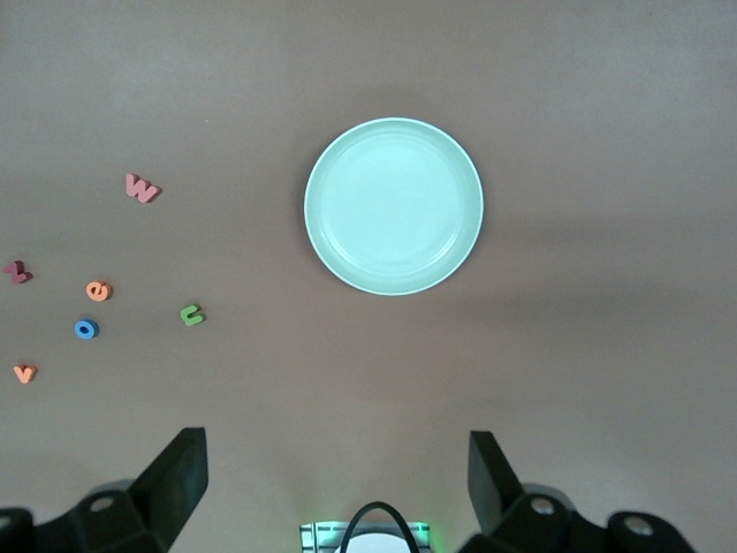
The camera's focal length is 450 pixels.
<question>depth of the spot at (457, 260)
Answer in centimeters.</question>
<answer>51.5 cm</answer>
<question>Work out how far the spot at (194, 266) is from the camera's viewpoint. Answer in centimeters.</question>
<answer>54.5 cm</answer>
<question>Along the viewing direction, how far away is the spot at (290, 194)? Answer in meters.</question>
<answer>0.516 m</answer>
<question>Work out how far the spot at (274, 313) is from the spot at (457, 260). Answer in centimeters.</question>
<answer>23.6 cm</answer>
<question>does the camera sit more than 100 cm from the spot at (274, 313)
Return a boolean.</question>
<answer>false</answer>
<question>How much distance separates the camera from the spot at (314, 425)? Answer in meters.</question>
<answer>0.614 m</answer>
